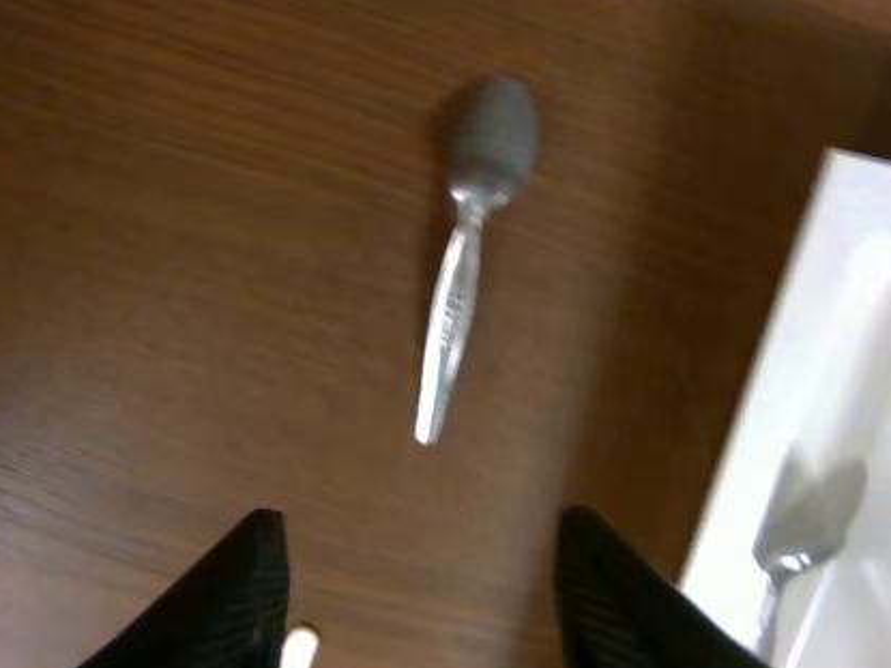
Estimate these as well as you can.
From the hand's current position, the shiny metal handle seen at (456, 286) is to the right.
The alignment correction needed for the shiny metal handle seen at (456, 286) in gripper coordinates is 10 mm right and 30 mm down.
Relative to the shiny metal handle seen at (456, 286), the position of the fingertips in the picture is lower.
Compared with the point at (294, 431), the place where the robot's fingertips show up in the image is lower.
